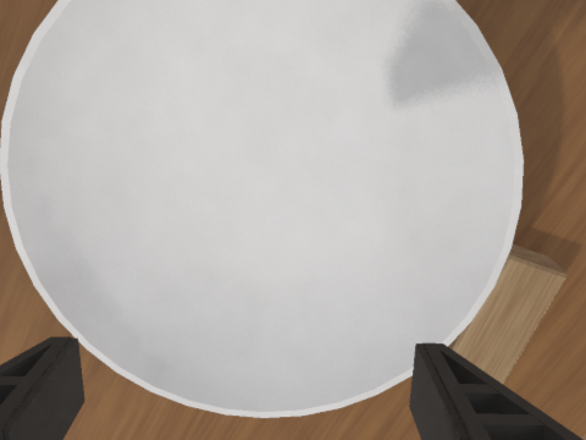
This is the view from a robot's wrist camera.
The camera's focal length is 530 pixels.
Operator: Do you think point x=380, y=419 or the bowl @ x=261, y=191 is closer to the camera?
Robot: the bowl @ x=261, y=191
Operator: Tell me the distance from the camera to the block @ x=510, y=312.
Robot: 231 mm
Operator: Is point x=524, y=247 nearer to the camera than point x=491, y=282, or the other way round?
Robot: point x=491, y=282
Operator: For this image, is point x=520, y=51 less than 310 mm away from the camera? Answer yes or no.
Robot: yes
